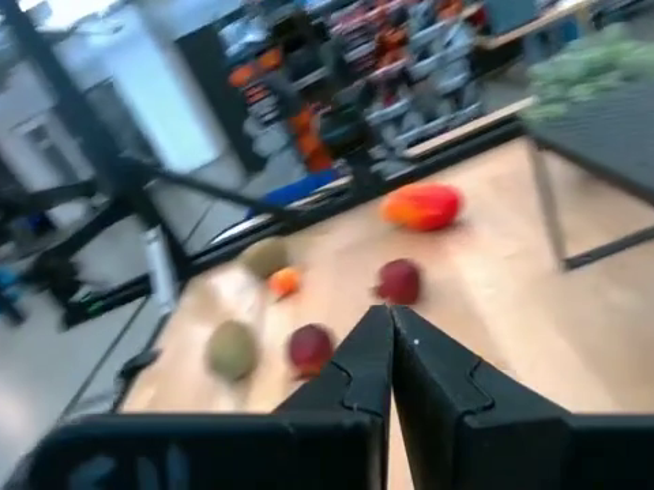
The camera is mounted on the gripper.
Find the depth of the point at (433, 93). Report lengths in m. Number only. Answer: 2.258
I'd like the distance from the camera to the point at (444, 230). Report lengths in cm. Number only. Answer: 55.0
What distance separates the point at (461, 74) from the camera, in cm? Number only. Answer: 219.8
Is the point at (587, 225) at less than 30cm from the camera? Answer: no
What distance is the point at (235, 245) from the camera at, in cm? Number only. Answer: 79.9
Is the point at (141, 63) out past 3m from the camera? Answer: yes
